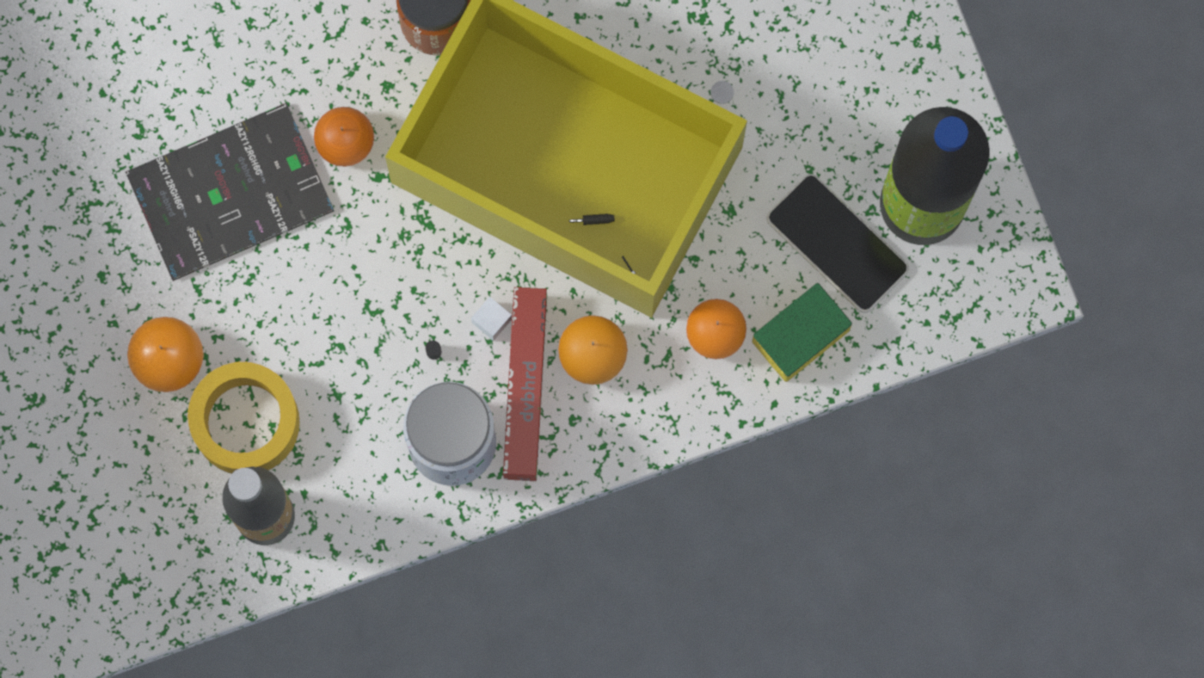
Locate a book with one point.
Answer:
(229, 191)

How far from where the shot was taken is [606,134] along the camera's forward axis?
382.0cm

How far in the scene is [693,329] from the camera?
373.9 centimetres

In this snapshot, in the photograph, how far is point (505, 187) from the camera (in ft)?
12.50

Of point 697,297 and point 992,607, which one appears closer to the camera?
point 697,297

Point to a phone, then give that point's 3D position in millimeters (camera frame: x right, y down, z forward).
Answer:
(838,243), at (240, -97, 3795)

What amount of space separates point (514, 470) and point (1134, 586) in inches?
46.72

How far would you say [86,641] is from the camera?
3729 millimetres

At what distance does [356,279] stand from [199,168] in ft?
0.65

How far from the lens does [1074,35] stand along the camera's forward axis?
186.99 inches

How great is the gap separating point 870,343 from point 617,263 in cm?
26.9

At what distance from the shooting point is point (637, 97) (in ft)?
12.45

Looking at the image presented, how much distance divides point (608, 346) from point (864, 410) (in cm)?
99.8

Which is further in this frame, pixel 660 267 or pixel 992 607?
pixel 992 607

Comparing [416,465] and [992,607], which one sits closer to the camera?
[416,465]

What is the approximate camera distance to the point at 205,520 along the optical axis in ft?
12.30

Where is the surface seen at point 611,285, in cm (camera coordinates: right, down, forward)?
(1.0, -5.4, 372.9)

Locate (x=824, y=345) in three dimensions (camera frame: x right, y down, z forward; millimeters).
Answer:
(223, 6, 3745)

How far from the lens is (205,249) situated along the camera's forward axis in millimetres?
3789
